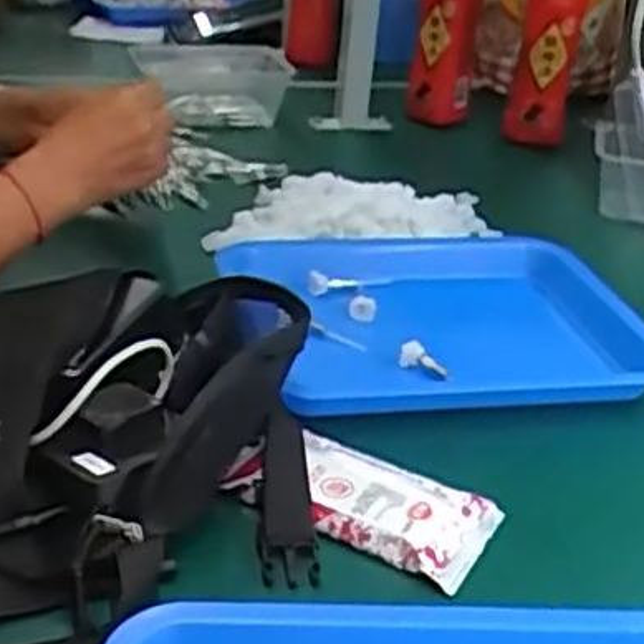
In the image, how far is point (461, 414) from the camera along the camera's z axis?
0.672 meters

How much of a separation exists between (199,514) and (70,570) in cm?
8.0

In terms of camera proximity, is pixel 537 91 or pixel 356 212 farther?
pixel 537 91

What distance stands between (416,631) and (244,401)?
0.480ft

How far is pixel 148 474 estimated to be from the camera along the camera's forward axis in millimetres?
509

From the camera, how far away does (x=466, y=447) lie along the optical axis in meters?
0.672

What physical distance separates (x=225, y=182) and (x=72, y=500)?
53.3 centimetres

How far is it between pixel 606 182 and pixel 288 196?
1.033ft

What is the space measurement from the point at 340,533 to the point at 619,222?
0.579 metres

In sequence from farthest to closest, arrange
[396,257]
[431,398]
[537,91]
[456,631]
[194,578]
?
[537,91] → [396,257] → [431,398] → [194,578] → [456,631]

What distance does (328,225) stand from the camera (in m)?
0.874

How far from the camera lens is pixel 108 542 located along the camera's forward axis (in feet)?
1.574

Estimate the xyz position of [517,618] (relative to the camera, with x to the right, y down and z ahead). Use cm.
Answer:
(8.7, 13.2, 46.3)

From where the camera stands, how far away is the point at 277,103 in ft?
3.862

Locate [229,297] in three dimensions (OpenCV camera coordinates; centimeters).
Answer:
(-6.1, -1.6, 68.3)

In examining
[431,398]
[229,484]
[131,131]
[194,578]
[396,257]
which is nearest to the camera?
[194,578]

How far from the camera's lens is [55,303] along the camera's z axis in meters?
0.637

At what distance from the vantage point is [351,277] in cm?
80.7

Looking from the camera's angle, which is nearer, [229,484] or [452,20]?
[229,484]

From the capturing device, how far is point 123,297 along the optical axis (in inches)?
24.31

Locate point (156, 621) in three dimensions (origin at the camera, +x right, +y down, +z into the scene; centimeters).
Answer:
(-7.0, 12.6, 43.1)

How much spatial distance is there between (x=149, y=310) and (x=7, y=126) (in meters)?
0.357

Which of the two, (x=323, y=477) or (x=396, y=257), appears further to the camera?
(x=396, y=257)
